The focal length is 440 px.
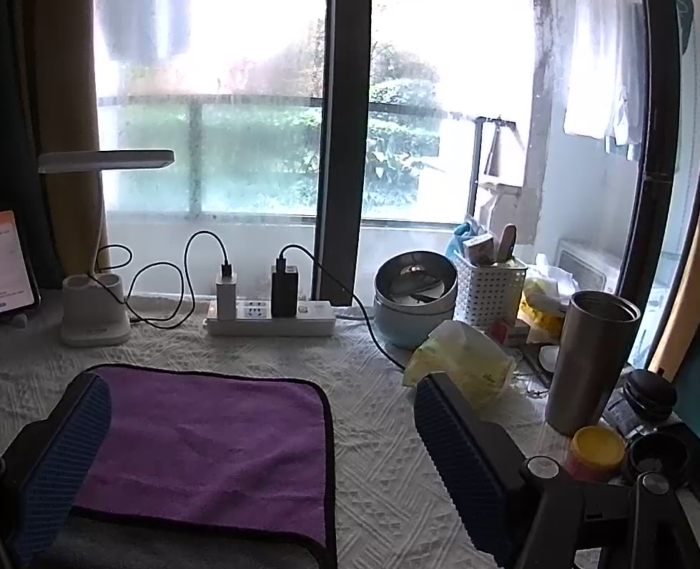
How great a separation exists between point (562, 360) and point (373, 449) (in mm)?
229

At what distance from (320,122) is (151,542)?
0.708 metres

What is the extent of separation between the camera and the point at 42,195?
0.562m

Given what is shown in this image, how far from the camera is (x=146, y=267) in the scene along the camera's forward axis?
0.745 m

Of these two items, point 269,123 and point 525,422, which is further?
point 269,123

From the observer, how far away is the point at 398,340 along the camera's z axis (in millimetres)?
609

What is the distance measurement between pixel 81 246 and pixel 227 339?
29.0 cm

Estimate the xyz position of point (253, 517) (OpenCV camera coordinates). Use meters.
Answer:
(-0.071, 0.194, 0.323)

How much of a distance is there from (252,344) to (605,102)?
3.255 ft

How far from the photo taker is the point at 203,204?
2.512 feet

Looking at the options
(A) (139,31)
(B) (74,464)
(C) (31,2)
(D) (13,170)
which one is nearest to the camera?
(B) (74,464)

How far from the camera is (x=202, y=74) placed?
676 mm

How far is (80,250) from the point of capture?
2.019 ft

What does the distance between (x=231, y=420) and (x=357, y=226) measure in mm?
460

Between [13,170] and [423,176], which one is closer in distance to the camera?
[13,170]

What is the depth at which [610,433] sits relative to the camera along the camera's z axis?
36.5 cm

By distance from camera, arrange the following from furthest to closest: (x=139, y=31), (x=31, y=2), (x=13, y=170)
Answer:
(x=139, y=31) > (x=13, y=170) > (x=31, y=2)

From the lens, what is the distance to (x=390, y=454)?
1.398 feet

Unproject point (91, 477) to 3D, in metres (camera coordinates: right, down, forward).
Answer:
(-0.221, 0.181, 0.318)

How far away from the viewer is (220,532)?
29.8 centimetres

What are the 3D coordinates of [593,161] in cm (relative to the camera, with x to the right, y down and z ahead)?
(63.7, -29.1, 97.2)

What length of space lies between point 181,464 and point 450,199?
0.715m
